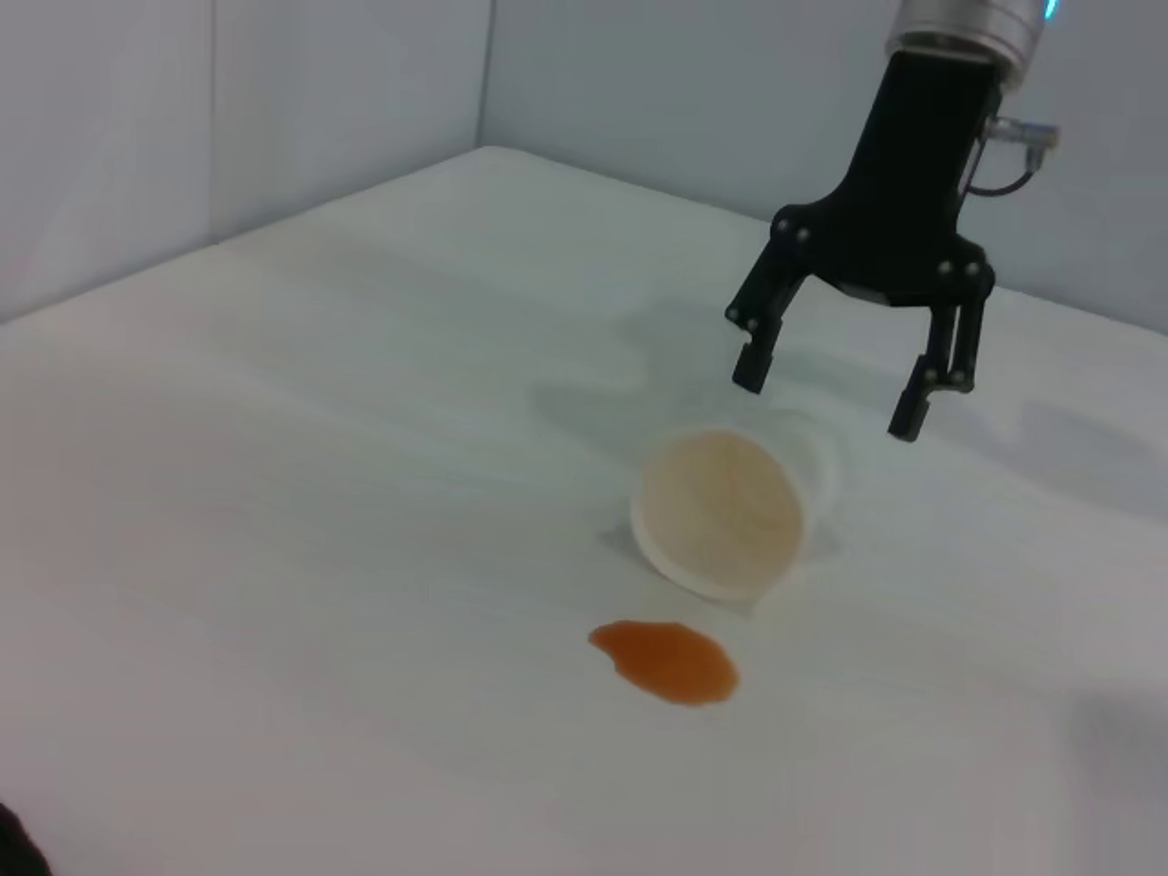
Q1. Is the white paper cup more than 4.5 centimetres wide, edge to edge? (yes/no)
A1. Yes.

